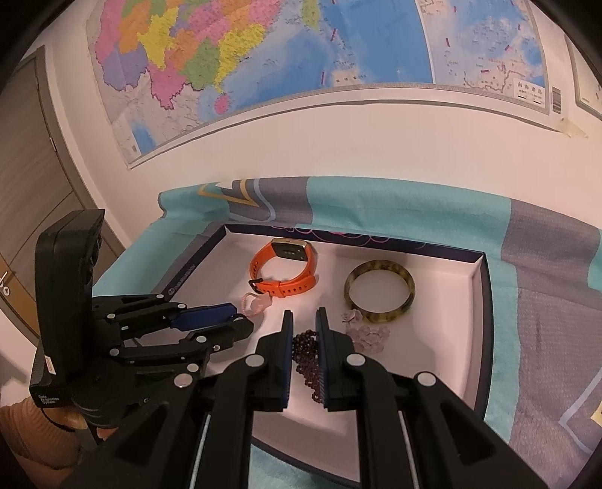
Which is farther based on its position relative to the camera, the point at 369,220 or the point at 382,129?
the point at 369,220

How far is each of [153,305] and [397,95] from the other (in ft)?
0.99

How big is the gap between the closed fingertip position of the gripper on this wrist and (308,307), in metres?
0.07

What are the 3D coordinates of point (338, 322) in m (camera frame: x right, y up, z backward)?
(0.029, -0.051, -0.183)

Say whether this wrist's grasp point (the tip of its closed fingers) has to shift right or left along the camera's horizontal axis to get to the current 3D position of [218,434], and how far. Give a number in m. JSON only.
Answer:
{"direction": "left", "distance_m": 0.022}

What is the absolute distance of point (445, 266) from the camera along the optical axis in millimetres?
179

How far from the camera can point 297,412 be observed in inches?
5.41

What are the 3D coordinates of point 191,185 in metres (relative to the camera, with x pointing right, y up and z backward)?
(-0.240, 0.161, -0.439)

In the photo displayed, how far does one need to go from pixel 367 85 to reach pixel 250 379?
0.26m

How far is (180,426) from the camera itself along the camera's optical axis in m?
0.04

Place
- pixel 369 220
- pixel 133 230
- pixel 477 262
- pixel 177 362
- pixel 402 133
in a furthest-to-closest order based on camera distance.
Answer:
pixel 133 230 > pixel 369 220 > pixel 402 133 > pixel 477 262 > pixel 177 362

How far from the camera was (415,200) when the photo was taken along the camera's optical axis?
0.752 ft

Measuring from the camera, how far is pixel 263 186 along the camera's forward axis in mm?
327

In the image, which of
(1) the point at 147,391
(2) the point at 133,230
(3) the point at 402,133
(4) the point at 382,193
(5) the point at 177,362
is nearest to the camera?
(1) the point at 147,391

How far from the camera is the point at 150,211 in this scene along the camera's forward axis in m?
0.66

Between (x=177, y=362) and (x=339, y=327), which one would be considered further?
(x=339, y=327)

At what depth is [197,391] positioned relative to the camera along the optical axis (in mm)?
61

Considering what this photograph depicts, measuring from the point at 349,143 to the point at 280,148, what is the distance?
0.324 ft

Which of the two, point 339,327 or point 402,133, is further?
point 402,133

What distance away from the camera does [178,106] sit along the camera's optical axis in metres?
0.29

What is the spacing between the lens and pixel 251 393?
6.4cm

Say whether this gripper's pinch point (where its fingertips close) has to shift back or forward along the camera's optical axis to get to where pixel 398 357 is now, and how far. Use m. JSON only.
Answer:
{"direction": "forward", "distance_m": 0.019}

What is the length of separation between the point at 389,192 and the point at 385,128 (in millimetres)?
73

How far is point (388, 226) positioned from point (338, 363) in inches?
8.82

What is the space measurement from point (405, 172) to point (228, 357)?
0.27 metres

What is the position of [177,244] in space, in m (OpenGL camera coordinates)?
(-0.214, 0.027, -0.354)

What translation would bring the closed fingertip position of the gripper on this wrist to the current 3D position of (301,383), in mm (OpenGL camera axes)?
(-2, -54, -24)
